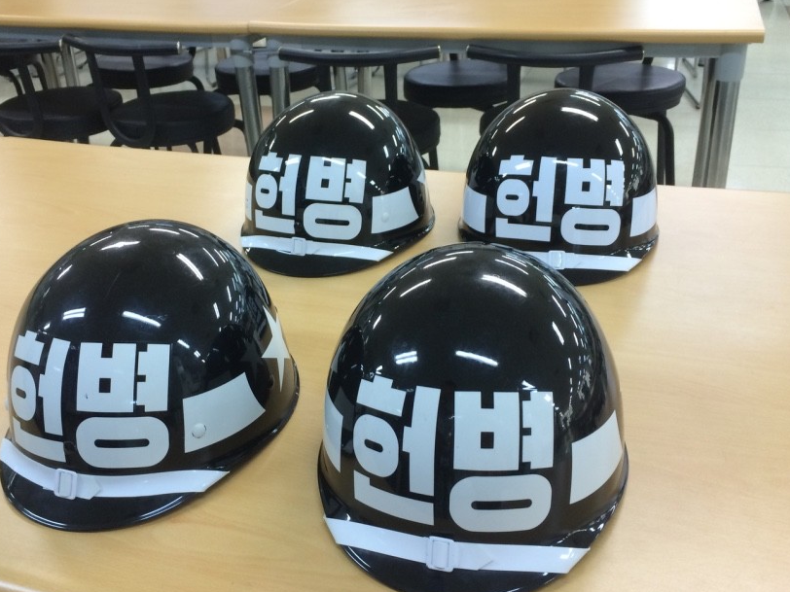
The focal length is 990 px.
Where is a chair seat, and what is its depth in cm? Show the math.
Position in the image: (633, 86)
Endpoints: (556, 77), (683, 92)
Span in the image = √((683 - 556)² + (92 - 77)²) = 128 px
Physical span ≈ 37.1 cm
Distance = focal length × physical span / span in the image = 990 × 37.1 / 128 = 286.9 cm
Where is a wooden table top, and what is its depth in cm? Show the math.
Position in the image: (530, 7)
Endpoints: (252, 26), (754, 7)
Span in the image = √((754 - 252)² + (26 - 7)²) = 502 px
Physical span ≈ 137.6 cm
Distance = focal length × physical span / span in the image = 990 × 137.6 / 502 = 271.4 cm
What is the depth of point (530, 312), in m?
1.162
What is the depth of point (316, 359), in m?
1.467
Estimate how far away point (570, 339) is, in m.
1.168
